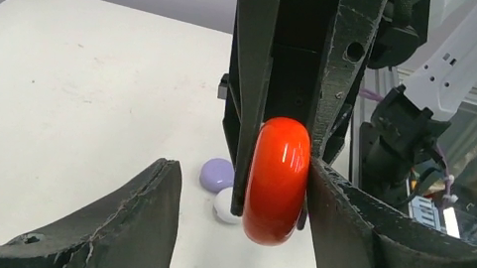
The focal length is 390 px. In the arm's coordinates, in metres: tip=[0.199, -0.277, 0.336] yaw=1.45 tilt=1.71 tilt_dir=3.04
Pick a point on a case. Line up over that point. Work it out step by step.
Case: pixel (278, 183)
Spot straight below the gripper: (240, 170)
Error right in the picture ~ 0.011 m
Error up in the picture ~ -0.017 m
Picture right, in the arm's axes = (cos(yaw), sin(yaw)) = (cos(1.45), sin(1.45)) = (0.121, 0.993)
Picture up, in the arm's axes = (-sin(yaw), cos(yaw)) = (-0.993, 0.121)
Move = error right * picture right + error up * picture up = 0.011 * (0.121, 0.993) + (-0.017) * (-0.993, 0.121) = (0.018, 0.009) m
New position = tip + move = (0.199, -0.277) + (0.018, 0.009) = (0.217, -0.268) m
Distance to move = sqrt(0.018**2 + 0.009**2) = 0.02012 m
Lined up before moving (within 0.02 m)? 0.02012 >= 0.02, so no
